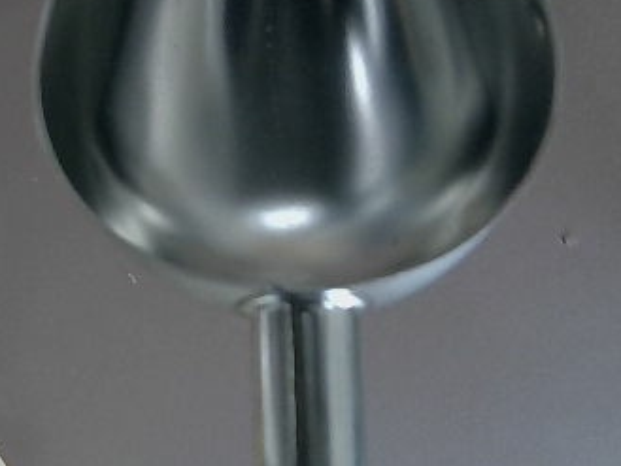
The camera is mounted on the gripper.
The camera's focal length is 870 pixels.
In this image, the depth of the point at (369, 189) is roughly 0.13 m.
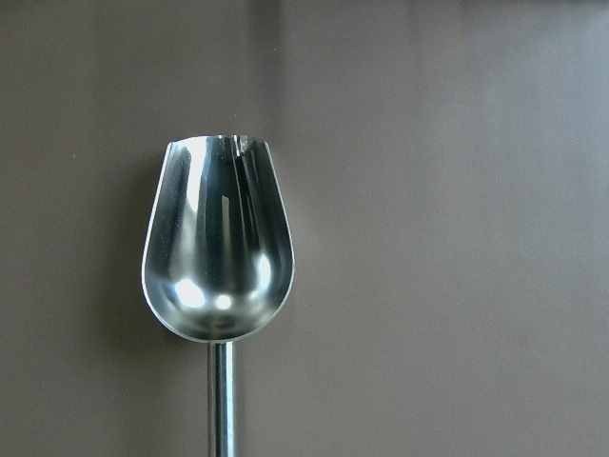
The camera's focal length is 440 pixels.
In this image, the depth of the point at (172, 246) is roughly 0.30 m.
